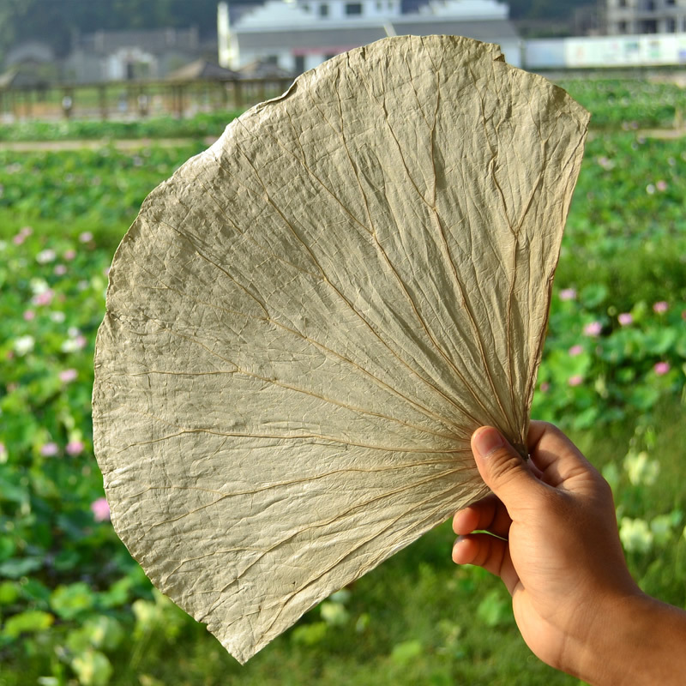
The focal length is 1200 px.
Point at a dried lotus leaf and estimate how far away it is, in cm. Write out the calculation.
Location: (329, 323)
Edge pixels: (166, 593), (496, 49)
Size in the image = √((496 - 166)² + (593 - 49)²) = 636 px
Physical size ≈ 40.0 cm
Distance from the camera = focal length · physical size / size in the image = 1200 · 40.0 / 636 = 75.5 cm
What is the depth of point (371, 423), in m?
0.761
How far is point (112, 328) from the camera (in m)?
0.753
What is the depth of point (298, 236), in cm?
74.3
